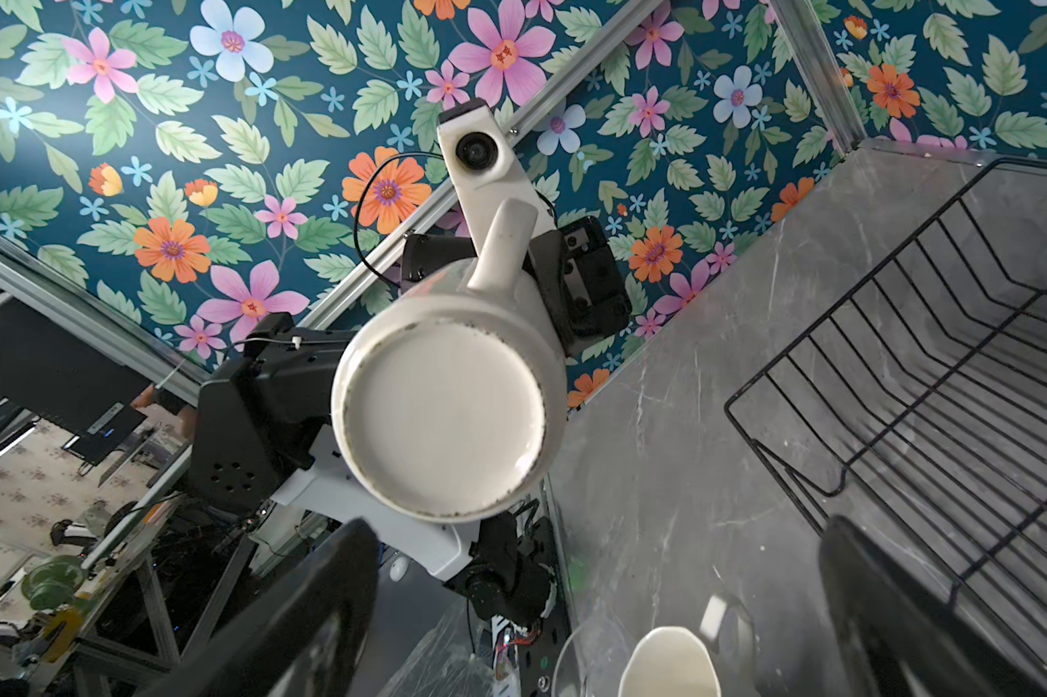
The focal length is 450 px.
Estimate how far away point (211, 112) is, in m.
0.612
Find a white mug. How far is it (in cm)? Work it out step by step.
Pixel: (673, 669)
Edge pixels: (636, 646), (754, 646)
Size in the image = 754 - 636 = 118 px
True size ≈ 9.0 cm
Distance from the camera = focal length * true size / size in the image = 450 * 9.0 / 118 = 34.3 cm
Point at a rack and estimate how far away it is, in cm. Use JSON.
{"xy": [997, 390], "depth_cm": 39.0}
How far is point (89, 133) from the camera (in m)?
0.596
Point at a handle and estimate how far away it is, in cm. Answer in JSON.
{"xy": [493, 278], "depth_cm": 16.6}
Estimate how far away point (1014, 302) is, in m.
0.434
